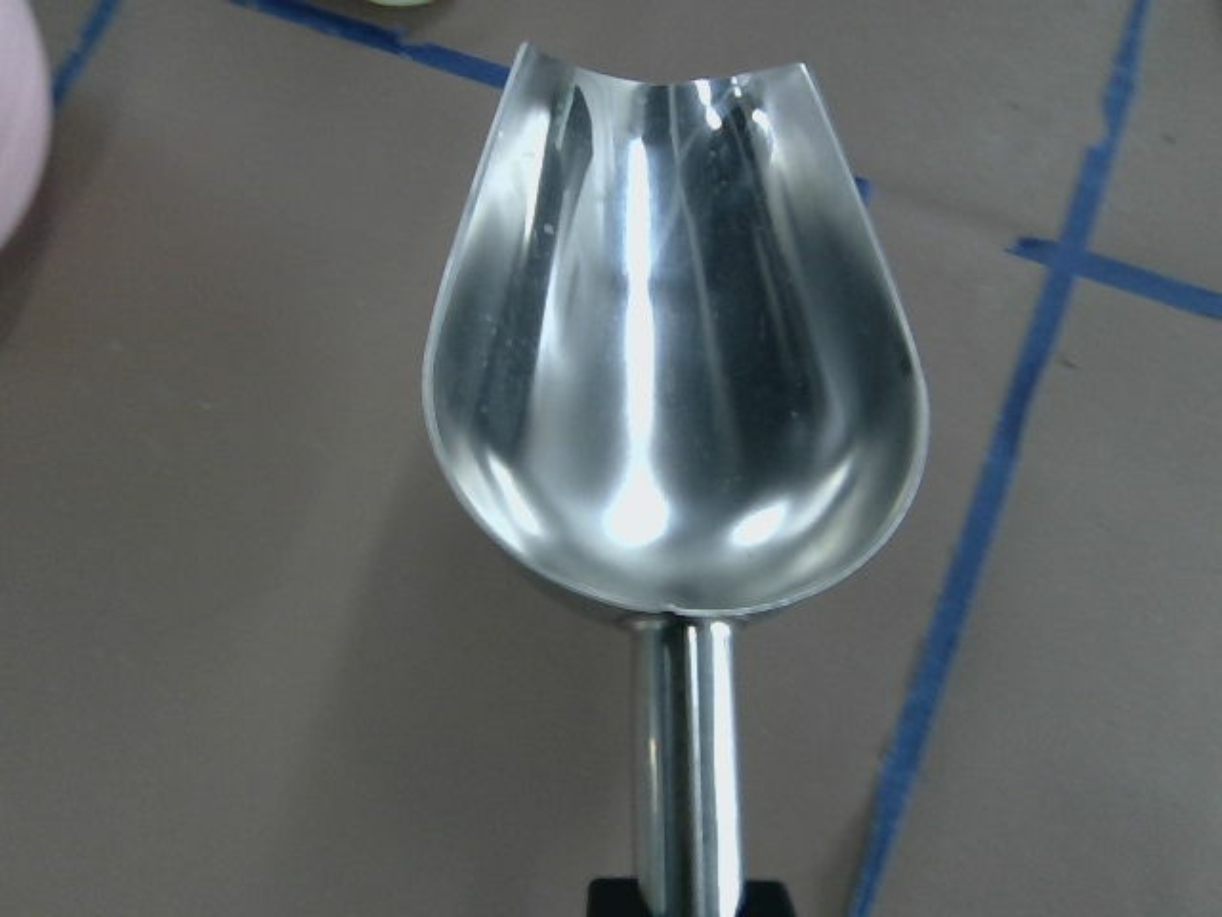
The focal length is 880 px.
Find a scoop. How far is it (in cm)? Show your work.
Location: (676, 411)
Endpoints: (489, 534), (919, 370)
Apparent size = sqrt((919 - 489)**2 + (534 - 370)**2) = 460 px
Real size ~ 8.6 cm
Distance = focal length * real size / apparent size = 880 * 8.6 / 460 = 16.5 cm
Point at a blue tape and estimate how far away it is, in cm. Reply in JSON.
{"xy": [1066, 258], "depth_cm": 31.2}
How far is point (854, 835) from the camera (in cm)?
27.7
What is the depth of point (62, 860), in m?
0.29
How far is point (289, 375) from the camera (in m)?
0.33
